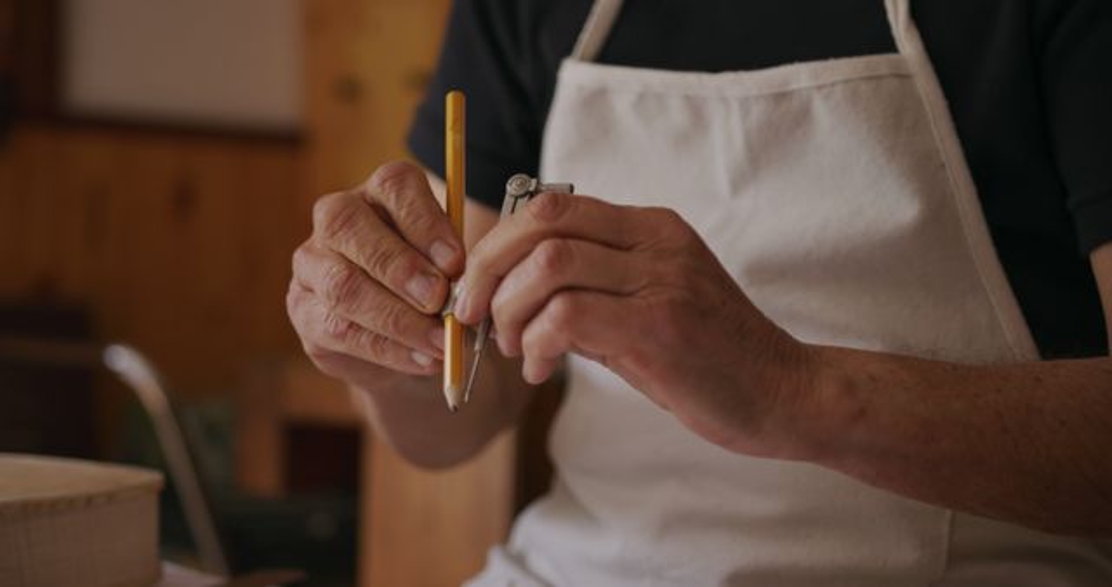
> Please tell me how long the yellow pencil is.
Around 0.17 m
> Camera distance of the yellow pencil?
Around 1.25 m
